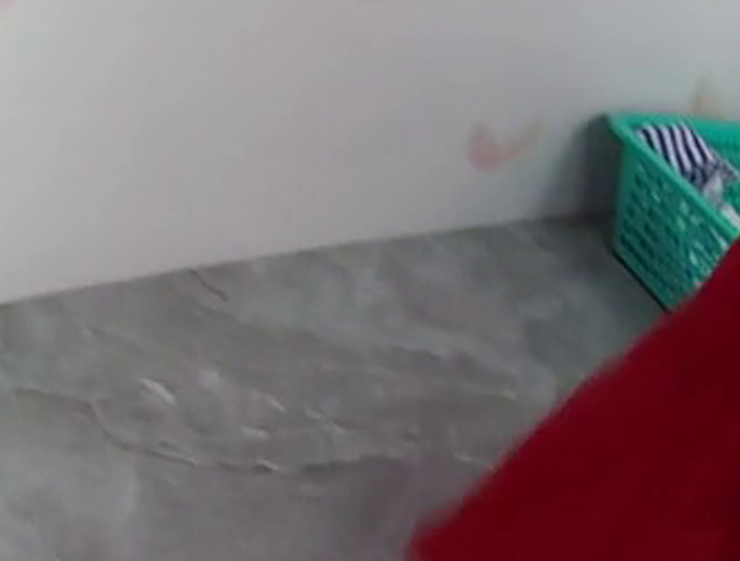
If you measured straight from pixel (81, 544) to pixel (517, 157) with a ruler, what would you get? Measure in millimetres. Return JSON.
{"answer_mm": 424}
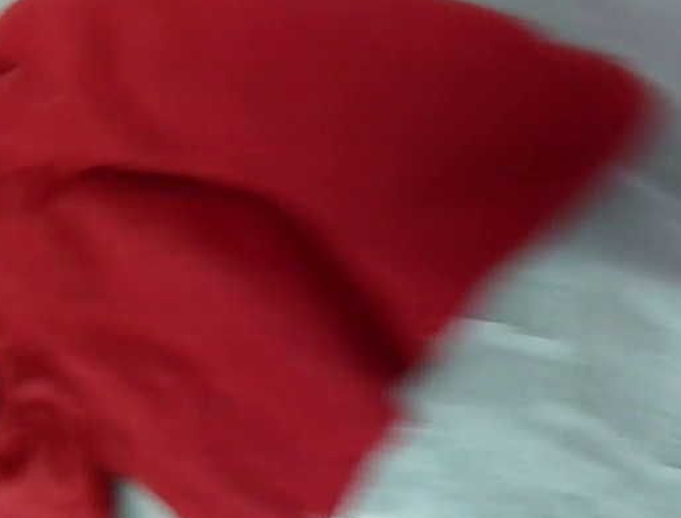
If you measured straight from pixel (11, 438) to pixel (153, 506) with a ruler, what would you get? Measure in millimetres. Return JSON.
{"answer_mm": 78}
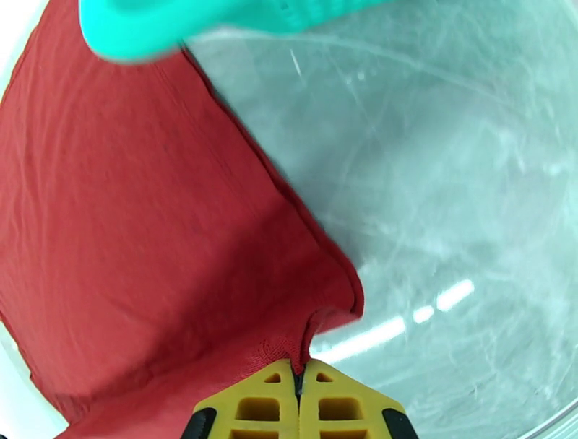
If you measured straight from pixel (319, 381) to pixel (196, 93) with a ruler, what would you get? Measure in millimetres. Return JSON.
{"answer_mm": 161}
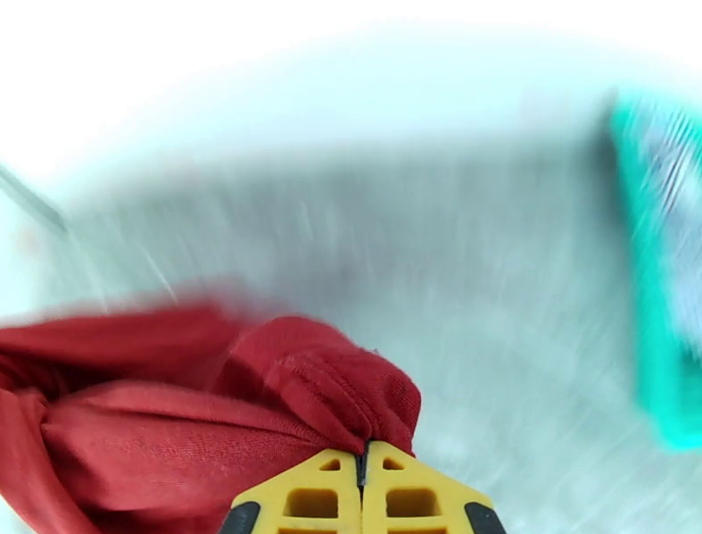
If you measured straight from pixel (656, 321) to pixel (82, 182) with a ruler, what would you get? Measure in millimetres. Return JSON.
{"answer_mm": 832}
